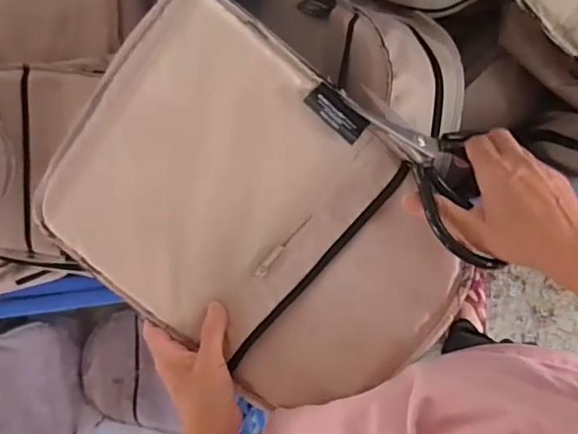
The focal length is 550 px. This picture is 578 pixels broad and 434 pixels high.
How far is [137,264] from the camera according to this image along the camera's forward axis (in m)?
0.521

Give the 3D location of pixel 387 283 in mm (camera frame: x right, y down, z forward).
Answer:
(86, 58, 483)

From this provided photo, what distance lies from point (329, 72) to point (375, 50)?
4.03 inches

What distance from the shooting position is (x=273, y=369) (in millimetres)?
521

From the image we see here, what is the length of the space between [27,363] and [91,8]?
843 millimetres

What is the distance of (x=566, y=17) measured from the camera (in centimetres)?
58.5

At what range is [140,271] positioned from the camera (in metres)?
0.522

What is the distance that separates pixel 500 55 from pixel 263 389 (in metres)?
0.531

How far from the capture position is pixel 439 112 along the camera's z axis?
61.4 cm

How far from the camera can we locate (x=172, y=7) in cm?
48.3

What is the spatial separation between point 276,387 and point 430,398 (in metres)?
0.175

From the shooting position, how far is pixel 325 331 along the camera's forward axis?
506 mm

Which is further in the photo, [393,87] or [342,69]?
[342,69]

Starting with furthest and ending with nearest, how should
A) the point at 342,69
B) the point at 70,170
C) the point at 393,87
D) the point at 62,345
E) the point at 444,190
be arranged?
the point at 62,345, the point at 342,69, the point at 393,87, the point at 70,170, the point at 444,190

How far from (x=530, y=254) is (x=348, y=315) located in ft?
0.548

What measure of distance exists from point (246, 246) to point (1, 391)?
103.6 cm

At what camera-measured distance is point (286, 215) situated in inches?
19.88

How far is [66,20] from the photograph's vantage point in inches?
29.77

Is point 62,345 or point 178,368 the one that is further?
point 62,345

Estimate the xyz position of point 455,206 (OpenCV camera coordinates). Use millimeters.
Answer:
(132, -9, 434)

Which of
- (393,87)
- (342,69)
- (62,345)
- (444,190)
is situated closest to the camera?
(444,190)

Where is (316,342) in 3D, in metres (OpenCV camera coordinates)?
(0.025, 0.116, 0.509)

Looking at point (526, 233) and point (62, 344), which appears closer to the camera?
point (526, 233)
